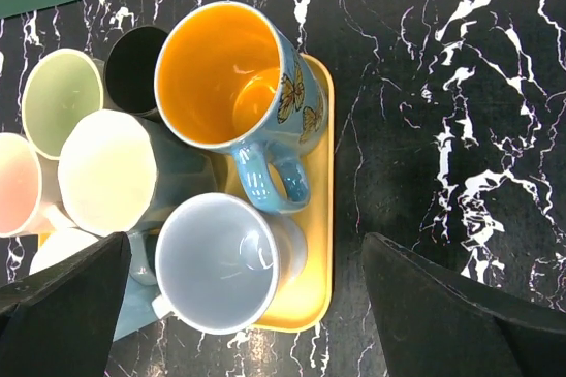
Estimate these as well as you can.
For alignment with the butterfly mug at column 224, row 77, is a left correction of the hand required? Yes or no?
Yes.
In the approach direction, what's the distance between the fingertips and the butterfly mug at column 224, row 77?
17.8 cm or so.
